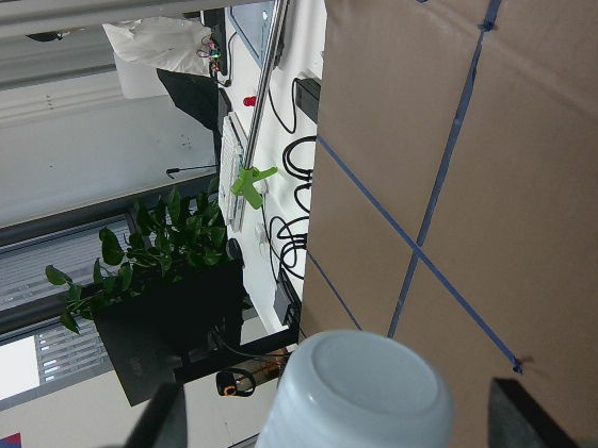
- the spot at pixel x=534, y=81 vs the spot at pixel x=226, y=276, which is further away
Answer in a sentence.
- I think the spot at pixel x=226, y=276.
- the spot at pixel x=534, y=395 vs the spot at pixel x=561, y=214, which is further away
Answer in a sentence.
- I think the spot at pixel x=534, y=395.
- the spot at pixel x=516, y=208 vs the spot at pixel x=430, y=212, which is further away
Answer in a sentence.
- I think the spot at pixel x=430, y=212.
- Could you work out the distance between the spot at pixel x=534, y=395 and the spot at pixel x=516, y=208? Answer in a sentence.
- They're about 7.0 in apart.
